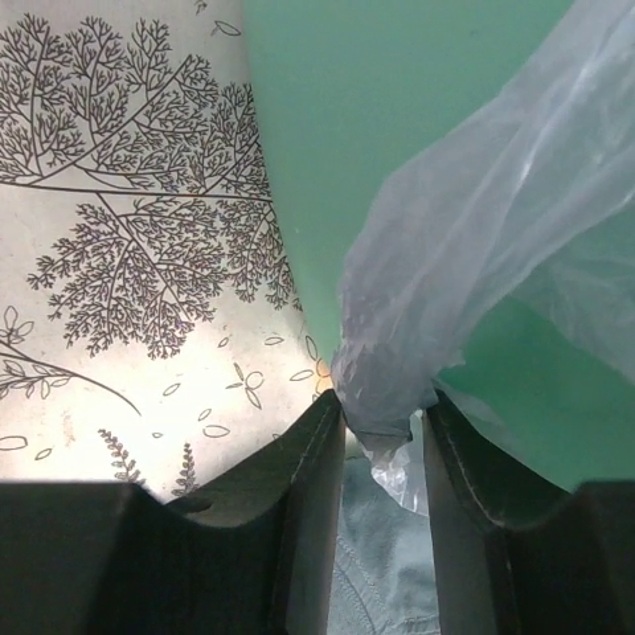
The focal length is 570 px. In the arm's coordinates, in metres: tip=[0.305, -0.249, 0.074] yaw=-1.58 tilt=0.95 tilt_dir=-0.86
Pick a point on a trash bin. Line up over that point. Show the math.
Trash bin: at (360, 107)
Spot straight below the gripper: (253, 340)
Error right in the picture ~ -0.004 m
Error up in the picture ~ 0.071 m
Picture right, in the arm's axes = (cos(yaw), sin(yaw)) = (cos(-1.58), sin(-1.58)) = (-0.009, -1.000)
Picture up, in the arm's axes = (-sin(yaw), cos(yaw)) = (1.000, -0.009)
Move = error right * picture right + error up * picture up = -0.004 * (-0.009, -1.000) + 0.071 * (1.000, -0.009) = (0.071, 0.003) m
Goal = tip + move = (0.305, -0.249) + (0.071, 0.003) = (0.376, -0.246) m
Distance to move = sqrt(0.071**2 + 0.003**2) = 0.071 m
Already lined up (within 0.02 m)? 0.071 >= 0.02, so no
